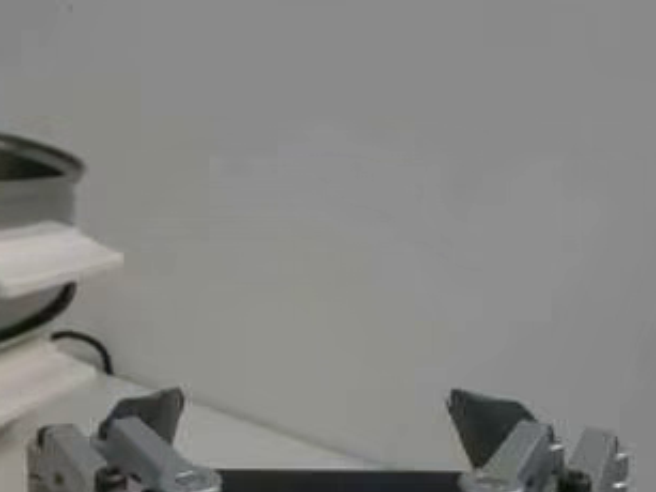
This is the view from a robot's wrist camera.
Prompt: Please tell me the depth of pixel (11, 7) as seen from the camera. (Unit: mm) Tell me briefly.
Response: Pixel (11, 7) is at a depth of 642 millimetres.

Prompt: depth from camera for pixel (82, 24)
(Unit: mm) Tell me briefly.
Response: Pixel (82, 24) appears at a camera distance of 620 millimetres.

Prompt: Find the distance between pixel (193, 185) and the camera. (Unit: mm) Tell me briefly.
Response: The distance between the lens and pixel (193, 185) is 602 millimetres.

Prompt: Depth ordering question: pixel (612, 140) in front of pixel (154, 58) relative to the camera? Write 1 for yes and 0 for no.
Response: 1

